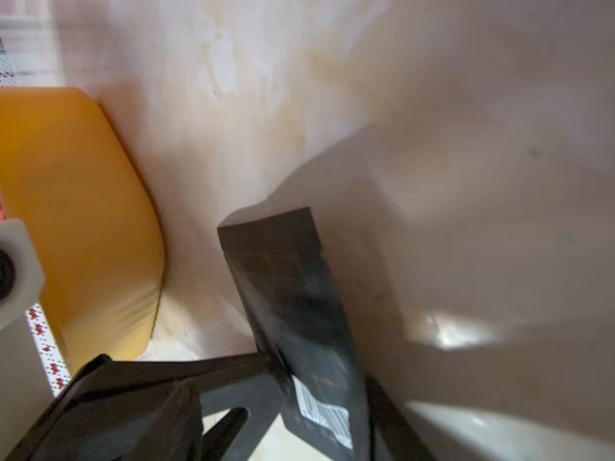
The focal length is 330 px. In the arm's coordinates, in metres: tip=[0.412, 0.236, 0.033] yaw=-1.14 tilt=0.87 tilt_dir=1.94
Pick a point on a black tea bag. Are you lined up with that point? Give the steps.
Black tea bag: pixel (279, 277)
Going straight down, the gripper lands at: (317, 373)
Offset right in the image: about -0.019 m
Offset up in the image: about 0.025 m
Image right, in the arm's axes = (cos(yaw), sin(yaw)) = (cos(-1.14), sin(-1.14)) = (0.418, -0.909)
Image up, in the arm's axes = (-sin(yaw), cos(yaw)) = (0.909, 0.418)
Move = offset right * image right + offset up * image up = -0.019 * (0.418, -0.909) + 0.025 * (0.909, 0.418) = (0.015, 0.028) m
Goal = tip + move = (0.412, 0.236) + (0.015, 0.028) = (0.427, 0.264) m
Distance to move = sqrt(0.015^2 + 0.028^2) = 0.032 m
Lined up (within 0.02 m)? 0.032 >= 0.02, so no
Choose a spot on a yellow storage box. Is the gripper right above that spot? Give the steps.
Yellow storage box: pixel (72, 216)
Going straight down, the gripper lands at: (317, 373)
Offset right in the image: about -0.125 m
Offset up in the image: about 0.022 m
Image right, in the arm's axes = (cos(yaw), sin(yaw)) = (cos(-1.14), sin(-1.14)) = (0.418, -0.909)
Image up, in the arm's axes = (-sin(yaw), cos(yaw)) = (0.909, 0.418)
Move = offset right * image right + offset up * image up = -0.125 * (0.418, -0.909) + 0.022 * (0.909, 0.418) = (-0.032, 0.123) m
Goal = tip + move = (0.412, 0.236) + (-0.032, 0.123) = (0.380, 0.359) m
Distance to move = sqrt((-0.032)^2 + 0.123^2) = 0.127 m
Lined up (within 0.02 m)? 0.127 >= 0.02, so no
